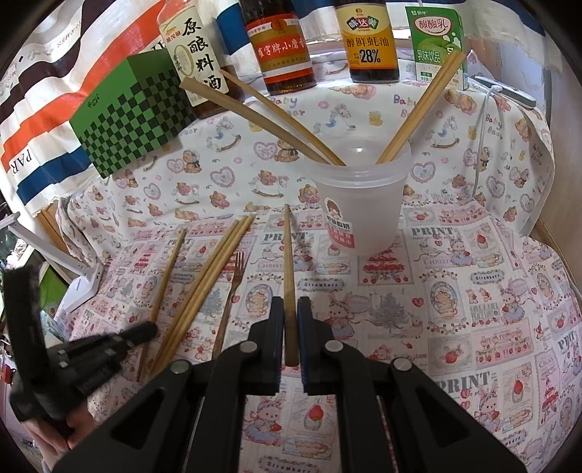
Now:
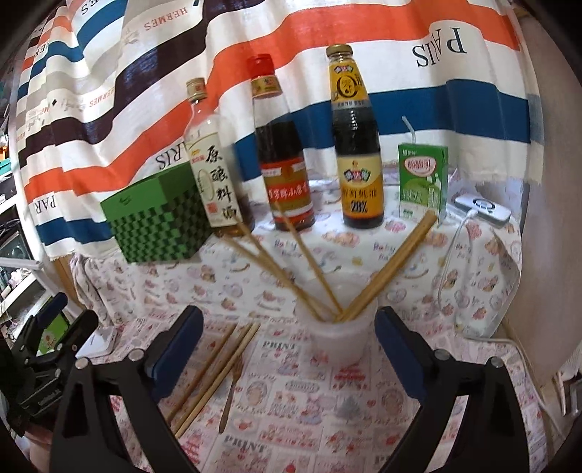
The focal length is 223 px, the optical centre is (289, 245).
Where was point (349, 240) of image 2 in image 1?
[363, 91]
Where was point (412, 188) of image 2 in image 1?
[428, 48]
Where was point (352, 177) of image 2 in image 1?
[358, 25]
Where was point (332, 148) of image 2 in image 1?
[329, 7]
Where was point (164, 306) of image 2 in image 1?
[149, 223]
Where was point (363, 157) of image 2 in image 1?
[368, 5]
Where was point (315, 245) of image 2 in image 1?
[321, 98]
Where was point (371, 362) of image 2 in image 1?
[408, 248]
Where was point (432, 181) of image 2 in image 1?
[450, 40]
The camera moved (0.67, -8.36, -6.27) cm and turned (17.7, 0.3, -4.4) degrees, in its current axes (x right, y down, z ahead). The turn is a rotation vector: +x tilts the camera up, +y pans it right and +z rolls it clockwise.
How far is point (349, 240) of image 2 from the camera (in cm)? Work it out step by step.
In image 1: (363, 91)
Lens distortion: too large to triangulate
Estimated depth ≈ 28.1 cm
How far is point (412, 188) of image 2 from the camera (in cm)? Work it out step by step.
In image 1: (428, 48)
Lens distortion: too large to triangulate
Estimated depth ≈ 26.2 cm
